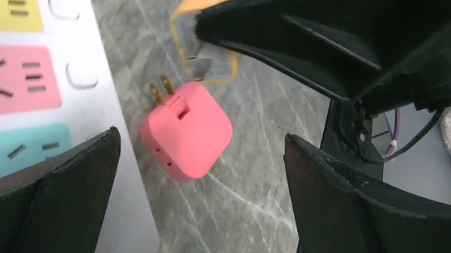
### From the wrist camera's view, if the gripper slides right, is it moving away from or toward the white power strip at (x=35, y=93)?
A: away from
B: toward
A

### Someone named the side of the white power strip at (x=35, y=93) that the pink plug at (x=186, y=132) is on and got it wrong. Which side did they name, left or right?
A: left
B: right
A

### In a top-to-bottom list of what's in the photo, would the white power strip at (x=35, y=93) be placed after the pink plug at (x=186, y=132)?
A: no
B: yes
A

